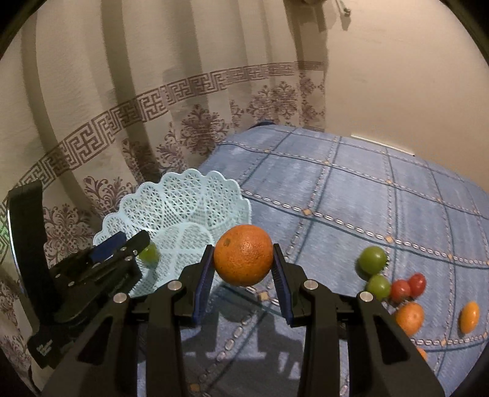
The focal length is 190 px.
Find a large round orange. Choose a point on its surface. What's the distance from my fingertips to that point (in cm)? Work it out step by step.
Where the fingertips would meet: at (244, 253), depth ≈ 12.9 cm
Large round orange: at (243, 255), depth ≈ 9.9 cm
Forward = object depth - fingertip depth = 9.9 - 12.9 = -3.0 cm
Right of the fingertips ≈ -0.1 cm
Down from the fingertips ≈ -0.8 cm
Straight-line distance = sqrt(forward^2 + right^2 + down^2) = sqrt((-3.0)^2 + (-0.1)^2 + (-0.8)^2) = 3.1 cm
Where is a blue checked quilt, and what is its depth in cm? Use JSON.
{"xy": [351, 198], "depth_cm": 25.4}
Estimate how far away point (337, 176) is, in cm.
29.2
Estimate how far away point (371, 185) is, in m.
0.267
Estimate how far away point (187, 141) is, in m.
0.438
